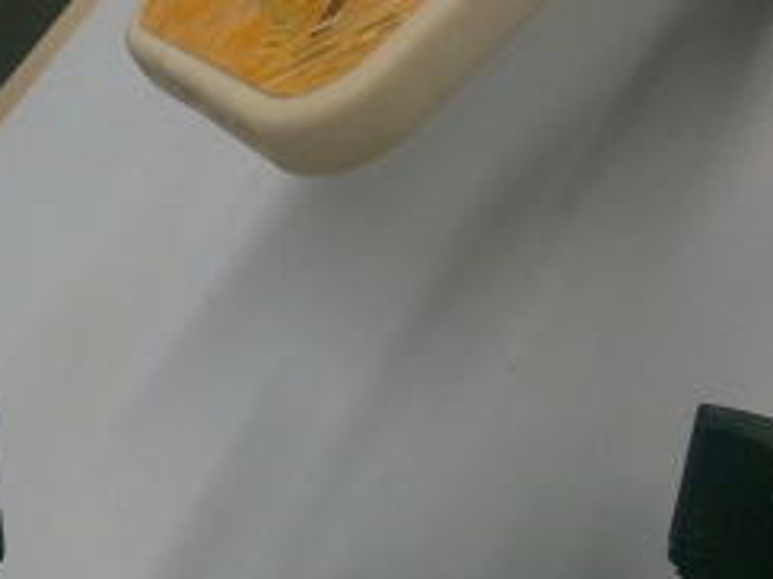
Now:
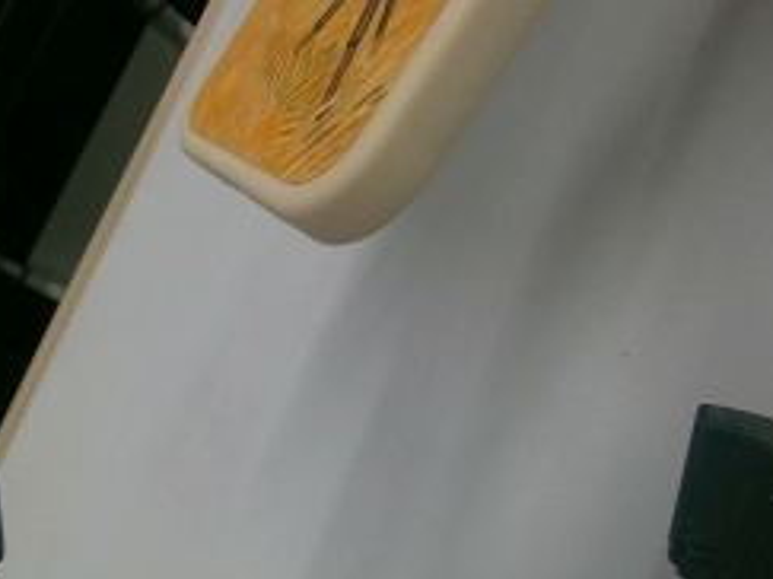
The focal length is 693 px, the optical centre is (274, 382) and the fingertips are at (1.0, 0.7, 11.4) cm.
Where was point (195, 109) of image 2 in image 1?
[149, 8]
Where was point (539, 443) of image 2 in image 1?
[422, 440]
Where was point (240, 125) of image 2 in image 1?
[209, 30]
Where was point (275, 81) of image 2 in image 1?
out of view
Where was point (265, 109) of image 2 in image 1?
[245, 18]
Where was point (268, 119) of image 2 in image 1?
[248, 28]
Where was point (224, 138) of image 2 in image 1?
[187, 40]
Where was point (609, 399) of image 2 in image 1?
[494, 407]
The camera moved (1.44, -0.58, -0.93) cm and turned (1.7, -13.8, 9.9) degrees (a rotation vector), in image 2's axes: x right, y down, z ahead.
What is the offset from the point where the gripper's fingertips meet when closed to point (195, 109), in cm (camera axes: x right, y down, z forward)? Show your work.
Same point in image 1: (149, 8)
Lens distortion: small
Corrected for the turn = (149, 8) rotated by (-1.7, 13.8, -9.9) degrees = (259, 54)
Parallax in x = 259 - 195 = 64 px
Pixels from centre = 259 - 274 = -15 px
Depth = (focal length * move right - pixels from centre * move ahead) / parallax = (693 * 1.44 - (-15) * (-0.93)) / 64 = (997.92 - 13.95) / 64 = 983.97 / 64 = 15.4 cm
Right of the camera = (x - centre x) * depth / focal length = (195 - 274) * 15.4 / 693 = -1.8 cm
Down from the camera = (y - centre y) * depth / focal length = (109 - 382) * 15.4 / 693 = -6.1 cm
From the fingertips = (right, down, depth) - fingertips = (-1.8, -6.1, 15.4) - (1.0, 0.7, 11.4) = (-2.8, -6.8, 4.0) cm
Would the fingertips close on that exact spot? no
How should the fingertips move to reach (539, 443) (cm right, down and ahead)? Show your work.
Same point in image 1: (422, 440)
Lens distortion: small
Corrected for the turn = (422, 440) rotated by (-1.7, 13.8, -9.9) degrees = (620, 423)
Parallax in x = 620 - 539 = 81 px
Pixels from centre = 620 - 274 = 346 px
Depth = (focal length * move right - pixels from centre * move ahead) / parallax = (693 * 1.44 - 346 * (-0.93)) / 81 = (997.92 - (-321.78)) / 81 = 1319.7 / 81 = 16.3 cm
Right of the camera = (x - centre x) * depth / focal length = (539 - 274) * 16.3 / 693 = 6.2 cm
Down from the camera = (y - centre y) * depth / focal length = (443 - 382) * 16.3 / 693 = 1.4 cm
From the fingertips = (right, down, depth) - fingertips = (6.2, 1.4, 16.3) - (1.0, 0.7, 11.4) = (5.2, 0.7, 4.9) cm
Would the fingertips close on that exact spot? no
